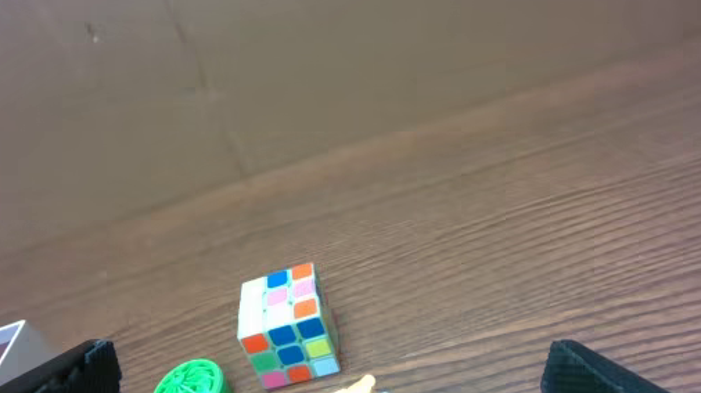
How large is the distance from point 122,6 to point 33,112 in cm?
18.4

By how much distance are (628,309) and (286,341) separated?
0.709 feet

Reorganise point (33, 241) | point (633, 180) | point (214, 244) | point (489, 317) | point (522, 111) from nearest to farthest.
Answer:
point (489, 317), point (633, 180), point (214, 244), point (522, 111), point (33, 241)

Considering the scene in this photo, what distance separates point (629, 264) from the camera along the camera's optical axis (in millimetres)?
318

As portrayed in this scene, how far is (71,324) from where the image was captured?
0.440 m

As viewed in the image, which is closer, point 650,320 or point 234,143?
point 650,320

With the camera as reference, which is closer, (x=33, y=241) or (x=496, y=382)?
(x=496, y=382)

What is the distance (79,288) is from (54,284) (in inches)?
2.12

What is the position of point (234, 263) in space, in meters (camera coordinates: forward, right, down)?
(0.453, -0.119, 0.069)

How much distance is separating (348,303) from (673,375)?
208mm

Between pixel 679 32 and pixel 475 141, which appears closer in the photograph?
pixel 475 141

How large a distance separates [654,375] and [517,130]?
320 millimetres

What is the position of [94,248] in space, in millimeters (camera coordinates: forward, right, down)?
(572, -338, 69)

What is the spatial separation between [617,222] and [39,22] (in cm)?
62.4

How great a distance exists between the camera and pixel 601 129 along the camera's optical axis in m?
0.472

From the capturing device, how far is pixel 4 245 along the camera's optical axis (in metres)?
0.627

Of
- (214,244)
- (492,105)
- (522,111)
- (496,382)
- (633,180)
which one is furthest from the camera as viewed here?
(492,105)

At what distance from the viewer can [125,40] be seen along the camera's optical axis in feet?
1.709

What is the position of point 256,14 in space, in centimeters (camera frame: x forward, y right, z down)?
(52.7, -11.1, -21.6)

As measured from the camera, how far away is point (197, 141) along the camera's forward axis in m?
0.591

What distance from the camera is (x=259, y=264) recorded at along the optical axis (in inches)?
17.27

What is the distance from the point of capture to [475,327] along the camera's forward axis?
308 millimetres

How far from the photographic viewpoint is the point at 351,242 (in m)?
0.428
